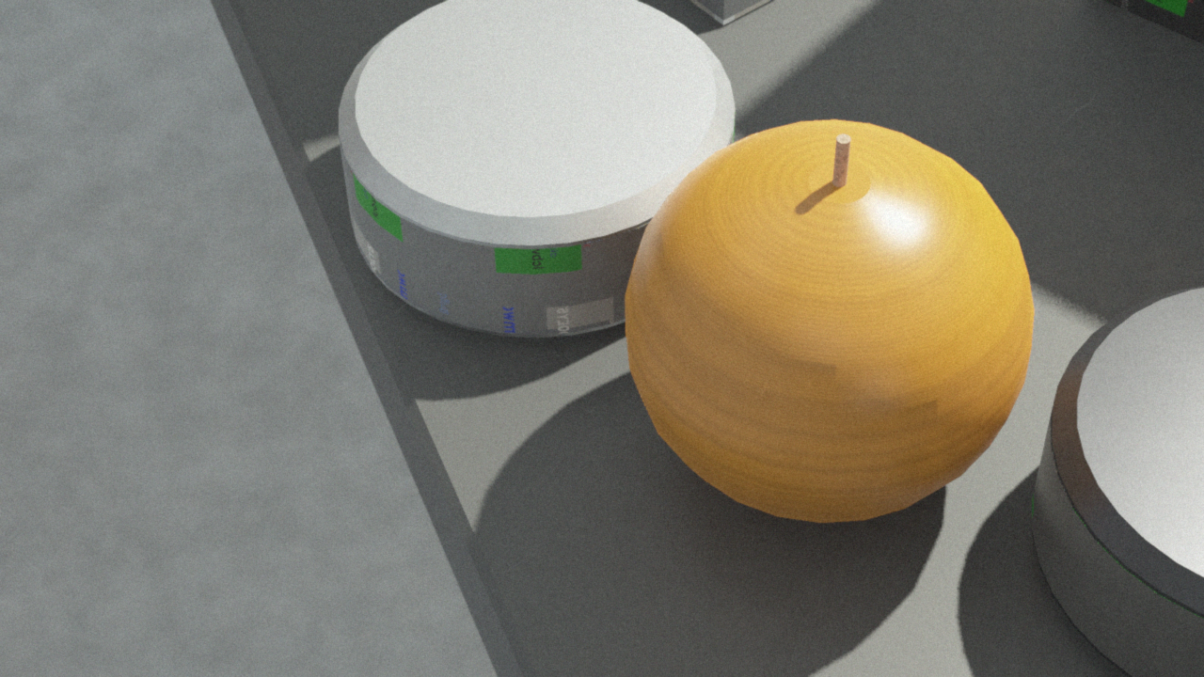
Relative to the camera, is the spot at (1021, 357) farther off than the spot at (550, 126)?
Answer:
No
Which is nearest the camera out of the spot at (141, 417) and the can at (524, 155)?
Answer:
Should be the can at (524, 155).
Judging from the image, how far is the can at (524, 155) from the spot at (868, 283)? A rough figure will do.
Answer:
98 millimetres or so.
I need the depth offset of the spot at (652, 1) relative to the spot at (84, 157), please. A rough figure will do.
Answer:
Looks like -1345 millimetres.
